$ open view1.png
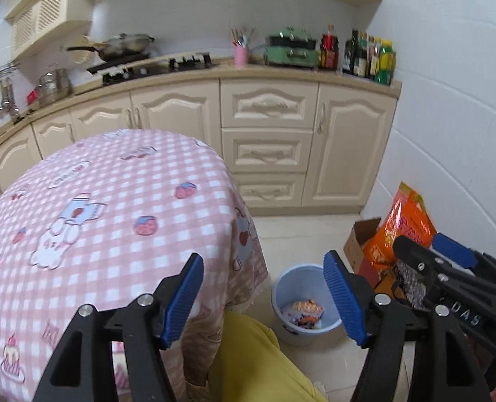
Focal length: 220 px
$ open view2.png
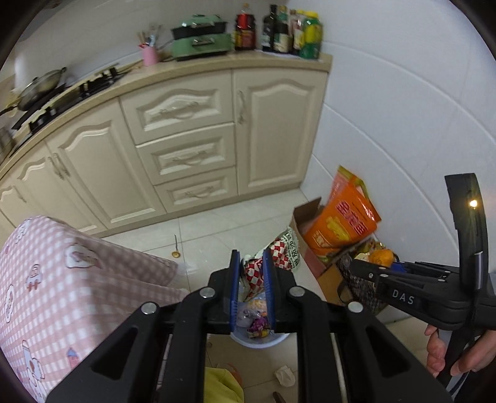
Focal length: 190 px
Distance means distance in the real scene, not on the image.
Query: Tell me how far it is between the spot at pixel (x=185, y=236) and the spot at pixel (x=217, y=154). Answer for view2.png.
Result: Around 47.7 centimeters, point to point.
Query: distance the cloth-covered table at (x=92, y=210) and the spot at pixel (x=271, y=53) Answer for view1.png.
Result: That's roughly 96.7 centimeters.
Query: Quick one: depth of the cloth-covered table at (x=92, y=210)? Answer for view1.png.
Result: Roughly 22.6 centimeters.
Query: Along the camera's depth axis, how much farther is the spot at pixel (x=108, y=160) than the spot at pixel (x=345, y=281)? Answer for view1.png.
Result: Approximately 24.3 centimeters.
